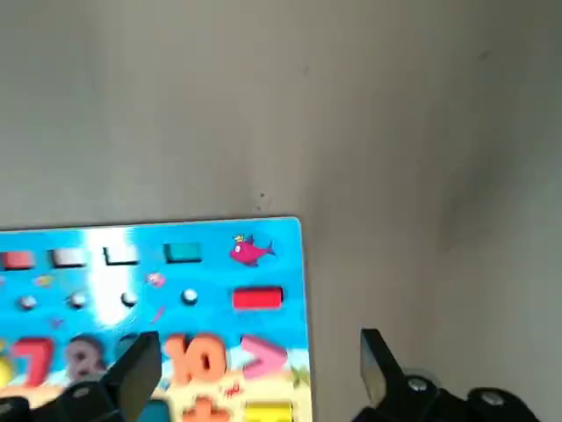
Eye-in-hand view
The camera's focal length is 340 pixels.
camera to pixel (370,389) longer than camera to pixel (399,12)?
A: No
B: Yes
A
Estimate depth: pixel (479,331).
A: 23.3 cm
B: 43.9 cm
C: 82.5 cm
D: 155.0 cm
A
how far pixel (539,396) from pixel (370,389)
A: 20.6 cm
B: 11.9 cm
A
